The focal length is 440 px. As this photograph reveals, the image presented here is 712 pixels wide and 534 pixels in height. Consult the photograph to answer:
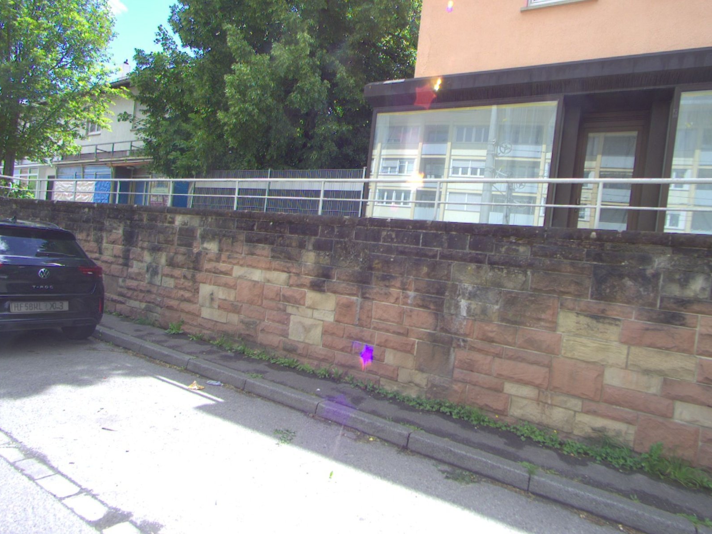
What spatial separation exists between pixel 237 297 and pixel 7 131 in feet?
41.5

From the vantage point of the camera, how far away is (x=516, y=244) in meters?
4.05

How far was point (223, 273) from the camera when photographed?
6.26 m

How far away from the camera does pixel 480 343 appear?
13.8 feet

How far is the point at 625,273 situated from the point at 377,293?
2.39m

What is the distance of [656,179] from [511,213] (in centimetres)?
359

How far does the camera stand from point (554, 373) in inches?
151

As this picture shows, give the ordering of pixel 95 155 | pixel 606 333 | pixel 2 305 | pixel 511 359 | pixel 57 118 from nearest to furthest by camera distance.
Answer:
1. pixel 606 333
2. pixel 511 359
3. pixel 2 305
4. pixel 57 118
5. pixel 95 155

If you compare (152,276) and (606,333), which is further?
(152,276)

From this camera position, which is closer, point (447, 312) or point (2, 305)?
point (447, 312)

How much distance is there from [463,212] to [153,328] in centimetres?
558

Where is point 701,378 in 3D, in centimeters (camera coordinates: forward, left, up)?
(328, -267, -83)

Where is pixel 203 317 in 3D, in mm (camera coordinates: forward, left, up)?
(6466, 2213, -703)

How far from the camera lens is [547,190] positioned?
22.7 feet

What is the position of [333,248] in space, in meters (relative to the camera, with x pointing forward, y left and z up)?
(5.20, 0.27, 0.21)

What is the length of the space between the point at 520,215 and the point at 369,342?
4139mm

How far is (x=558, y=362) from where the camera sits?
3.82 meters

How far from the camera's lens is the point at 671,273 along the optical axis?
11.2ft

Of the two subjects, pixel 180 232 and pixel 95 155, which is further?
pixel 95 155

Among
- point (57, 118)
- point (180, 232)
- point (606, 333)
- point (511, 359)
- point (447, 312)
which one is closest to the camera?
point (606, 333)

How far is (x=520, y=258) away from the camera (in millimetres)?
4035

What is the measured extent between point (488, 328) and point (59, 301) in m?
5.08

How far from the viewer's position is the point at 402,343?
15.2 feet
